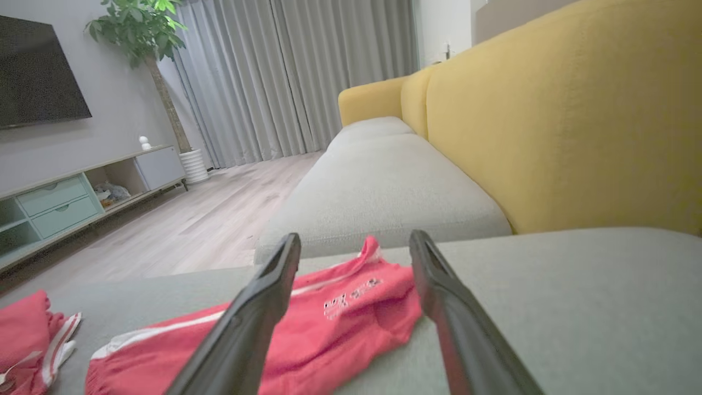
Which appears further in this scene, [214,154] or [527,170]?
[214,154]

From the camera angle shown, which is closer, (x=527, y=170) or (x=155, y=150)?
(x=527, y=170)

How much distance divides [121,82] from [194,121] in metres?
1.013

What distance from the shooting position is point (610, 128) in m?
0.384

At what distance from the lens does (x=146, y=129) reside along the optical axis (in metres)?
2.774

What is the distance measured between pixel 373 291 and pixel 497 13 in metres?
1.458

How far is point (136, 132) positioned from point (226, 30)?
61.75 inches

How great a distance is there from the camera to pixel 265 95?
3.382m

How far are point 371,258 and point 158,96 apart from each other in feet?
12.145

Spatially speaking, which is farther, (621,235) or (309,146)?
(309,146)

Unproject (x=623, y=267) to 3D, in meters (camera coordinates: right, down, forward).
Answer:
(0.294, 0.051, 0.282)

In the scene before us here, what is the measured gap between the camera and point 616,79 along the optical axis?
1.181 ft

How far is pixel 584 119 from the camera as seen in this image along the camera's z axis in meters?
0.391

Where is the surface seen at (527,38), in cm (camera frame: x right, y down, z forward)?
(32.3, -33.3, 48.1)

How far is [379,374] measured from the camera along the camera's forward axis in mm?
212

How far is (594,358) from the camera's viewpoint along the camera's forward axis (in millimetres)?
194

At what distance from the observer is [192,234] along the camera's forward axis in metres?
1.663

